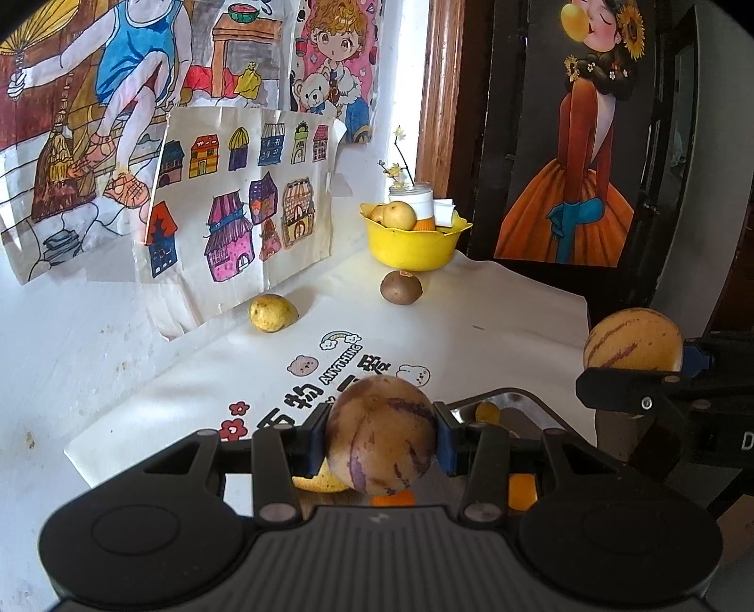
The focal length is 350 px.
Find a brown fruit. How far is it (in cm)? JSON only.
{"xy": [400, 287], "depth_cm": 53.4}
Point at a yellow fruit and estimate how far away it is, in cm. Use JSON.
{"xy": [400, 215], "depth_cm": 56.1}
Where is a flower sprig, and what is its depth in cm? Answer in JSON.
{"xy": [394, 170], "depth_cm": 65.0}
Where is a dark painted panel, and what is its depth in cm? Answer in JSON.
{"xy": [566, 141], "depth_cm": 83.1}
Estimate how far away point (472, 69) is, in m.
0.647
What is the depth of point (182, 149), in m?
0.289
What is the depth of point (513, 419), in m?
0.359
